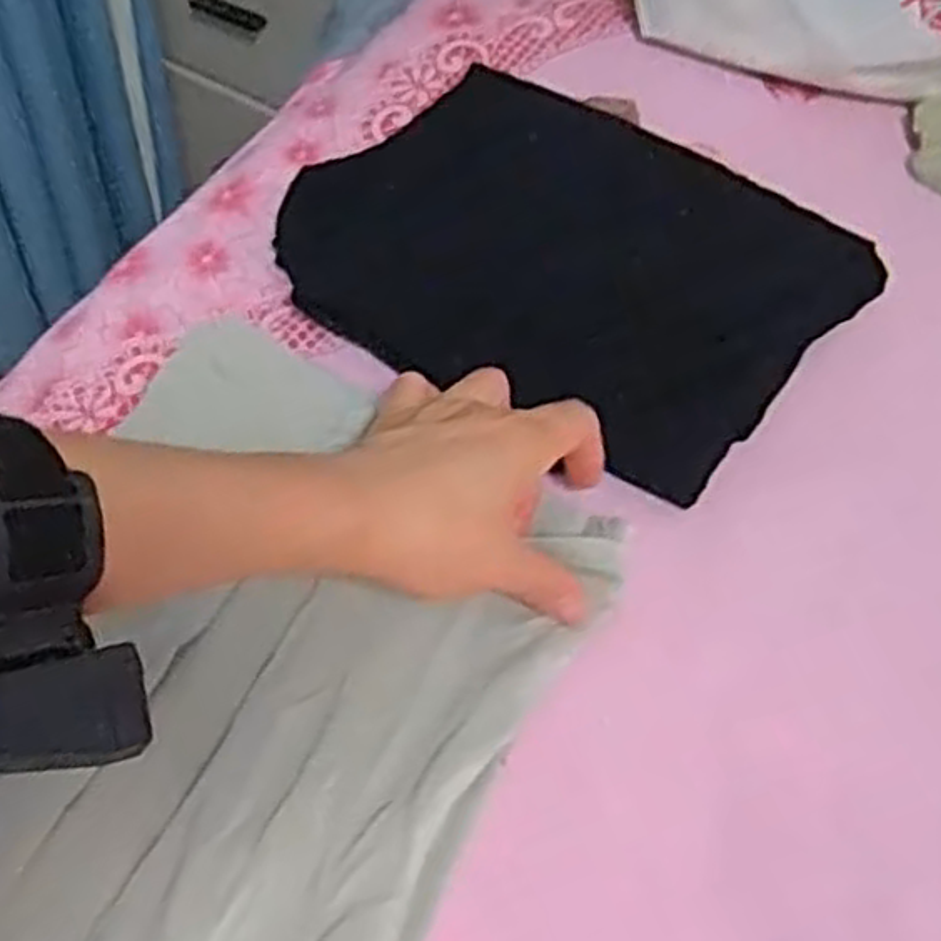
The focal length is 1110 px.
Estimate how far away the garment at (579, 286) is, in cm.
55.9
